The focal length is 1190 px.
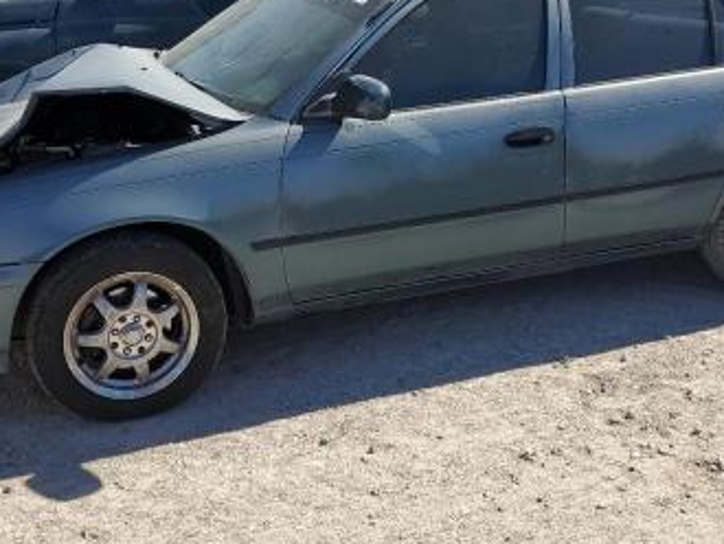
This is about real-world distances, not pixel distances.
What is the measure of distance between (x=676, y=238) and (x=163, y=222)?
2171 mm

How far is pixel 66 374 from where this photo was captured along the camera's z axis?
404 cm

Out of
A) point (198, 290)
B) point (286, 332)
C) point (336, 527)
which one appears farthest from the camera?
point (286, 332)

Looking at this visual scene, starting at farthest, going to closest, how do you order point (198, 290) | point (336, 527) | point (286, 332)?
point (286, 332)
point (198, 290)
point (336, 527)

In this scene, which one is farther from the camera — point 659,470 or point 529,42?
point 529,42

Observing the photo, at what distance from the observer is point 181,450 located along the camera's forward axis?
397 cm

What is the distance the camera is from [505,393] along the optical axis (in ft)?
14.1

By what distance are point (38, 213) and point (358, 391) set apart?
1.30 metres

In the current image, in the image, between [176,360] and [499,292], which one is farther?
[499,292]

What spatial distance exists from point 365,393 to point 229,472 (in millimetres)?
702

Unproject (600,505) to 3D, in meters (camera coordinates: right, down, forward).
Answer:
(0.70, 0.68, 3.55)

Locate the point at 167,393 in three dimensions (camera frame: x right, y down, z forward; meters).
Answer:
(-0.67, 0.42, 4.17)

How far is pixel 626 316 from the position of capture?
195 inches

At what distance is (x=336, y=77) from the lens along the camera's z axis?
428 cm

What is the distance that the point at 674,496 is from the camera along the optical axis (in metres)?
3.59

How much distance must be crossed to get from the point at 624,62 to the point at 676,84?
237 mm

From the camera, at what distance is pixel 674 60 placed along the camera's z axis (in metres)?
4.84

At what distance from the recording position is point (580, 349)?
4.65 m

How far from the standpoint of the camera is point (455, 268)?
4.53 metres

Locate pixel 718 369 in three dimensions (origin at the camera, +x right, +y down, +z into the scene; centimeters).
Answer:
(133, 36, 445)

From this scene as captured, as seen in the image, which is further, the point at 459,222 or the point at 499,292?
the point at 499,292

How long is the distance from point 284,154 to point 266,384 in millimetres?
870

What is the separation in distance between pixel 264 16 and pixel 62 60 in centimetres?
88
